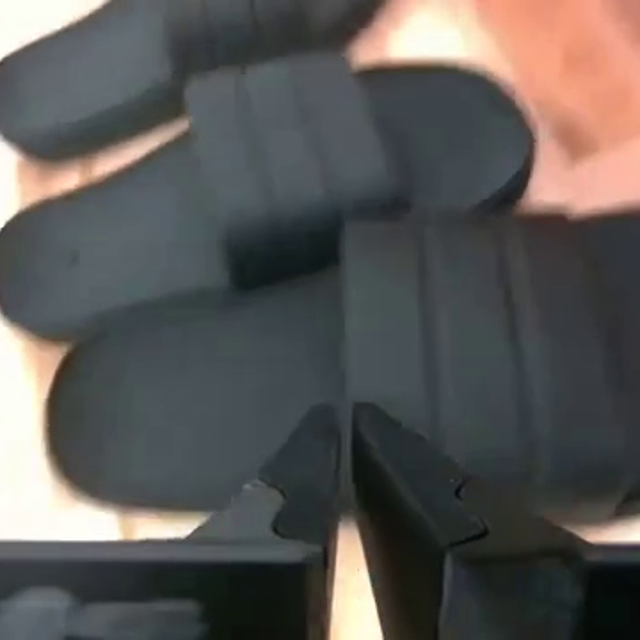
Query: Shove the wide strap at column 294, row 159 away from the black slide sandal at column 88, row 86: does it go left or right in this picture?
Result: Right.
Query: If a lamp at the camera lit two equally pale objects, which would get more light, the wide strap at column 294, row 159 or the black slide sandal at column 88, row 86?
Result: The wide strap.
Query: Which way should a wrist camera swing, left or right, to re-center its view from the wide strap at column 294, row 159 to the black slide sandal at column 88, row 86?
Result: Left.
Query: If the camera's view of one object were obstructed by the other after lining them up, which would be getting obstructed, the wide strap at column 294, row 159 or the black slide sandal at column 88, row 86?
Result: The black slide sandal.
